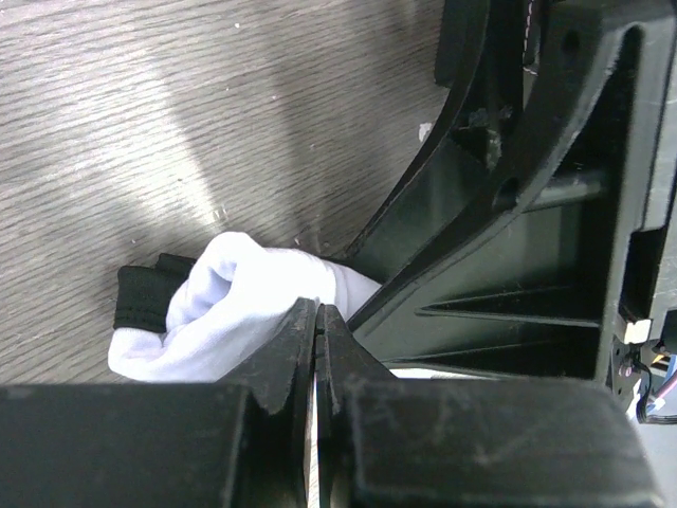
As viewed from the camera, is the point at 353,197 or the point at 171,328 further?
the point at 353,197

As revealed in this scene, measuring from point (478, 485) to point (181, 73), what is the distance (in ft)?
0.48

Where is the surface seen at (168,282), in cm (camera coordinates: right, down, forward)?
(-5.1, 0.8, 13.6)

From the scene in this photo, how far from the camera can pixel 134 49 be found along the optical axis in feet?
0.44

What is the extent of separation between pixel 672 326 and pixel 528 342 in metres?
0.33

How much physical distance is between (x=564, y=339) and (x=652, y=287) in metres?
0.03

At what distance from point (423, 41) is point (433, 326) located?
132mm

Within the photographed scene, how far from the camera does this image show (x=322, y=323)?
123 mm

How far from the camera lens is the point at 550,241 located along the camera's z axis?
0.412 feet

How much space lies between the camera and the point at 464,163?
15.7cm

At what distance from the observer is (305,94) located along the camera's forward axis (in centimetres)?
17.1

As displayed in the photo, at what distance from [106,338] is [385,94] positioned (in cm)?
14.3

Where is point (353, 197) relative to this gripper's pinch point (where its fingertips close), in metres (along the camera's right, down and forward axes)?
(0.015, -0.042, 0.043)

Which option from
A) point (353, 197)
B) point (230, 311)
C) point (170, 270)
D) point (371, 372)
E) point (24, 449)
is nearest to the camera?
point (24, 449)

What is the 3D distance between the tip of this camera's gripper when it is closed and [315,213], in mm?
48

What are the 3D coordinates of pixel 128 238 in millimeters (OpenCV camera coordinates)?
(-66, -5, 140)

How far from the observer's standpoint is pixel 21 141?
11.9cm

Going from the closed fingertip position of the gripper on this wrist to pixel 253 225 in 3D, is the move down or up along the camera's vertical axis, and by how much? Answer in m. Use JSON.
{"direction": "up", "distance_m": 0.029}

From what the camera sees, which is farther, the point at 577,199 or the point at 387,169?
the point at 387,169

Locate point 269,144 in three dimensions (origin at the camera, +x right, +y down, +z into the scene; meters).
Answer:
(-0.025, -0.040, 0.165)

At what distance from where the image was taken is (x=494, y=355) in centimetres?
14.6

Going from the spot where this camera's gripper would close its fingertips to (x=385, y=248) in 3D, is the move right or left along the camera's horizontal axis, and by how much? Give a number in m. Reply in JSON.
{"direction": "right", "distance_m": 0.026}

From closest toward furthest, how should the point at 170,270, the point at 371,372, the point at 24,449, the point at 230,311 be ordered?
the point at 24,449
the point at 371,372
the point at 230,311
the point at 170,270

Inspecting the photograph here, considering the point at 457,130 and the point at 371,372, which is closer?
the point at 371,372

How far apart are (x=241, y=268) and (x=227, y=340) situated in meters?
0.02

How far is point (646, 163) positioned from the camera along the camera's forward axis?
9.8 centimetres

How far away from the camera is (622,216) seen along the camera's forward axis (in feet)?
0.35
